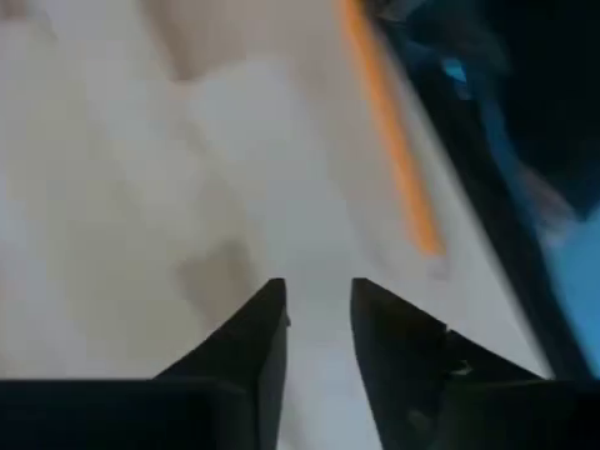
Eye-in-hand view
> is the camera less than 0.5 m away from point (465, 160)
yes
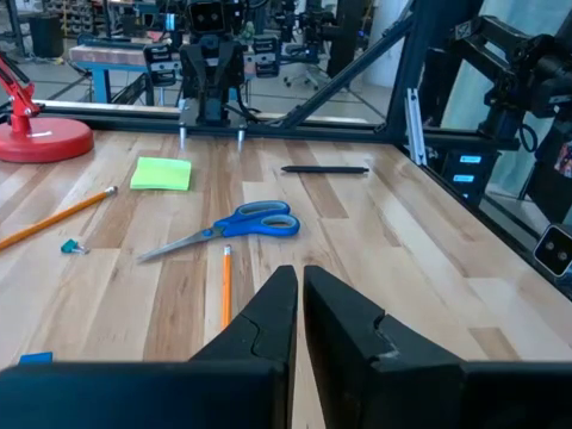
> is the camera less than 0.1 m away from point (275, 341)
yes
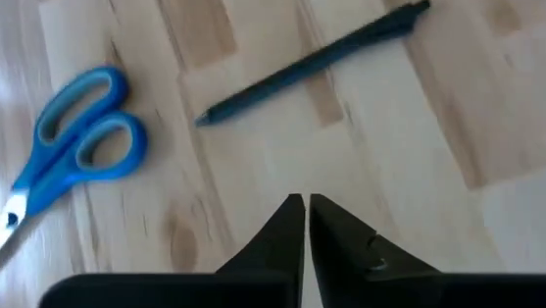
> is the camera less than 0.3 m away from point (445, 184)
yes
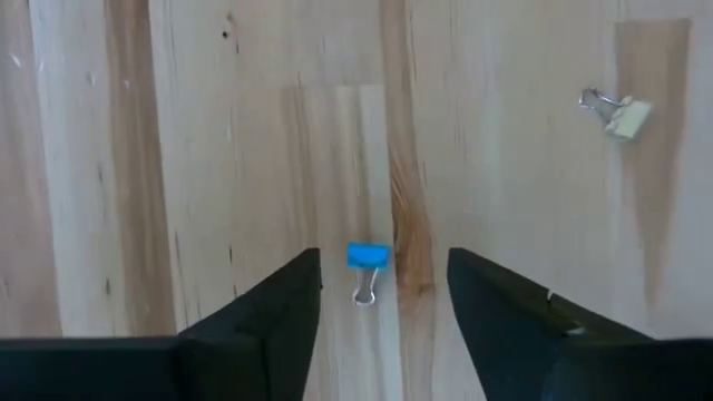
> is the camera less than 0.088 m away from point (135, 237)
no
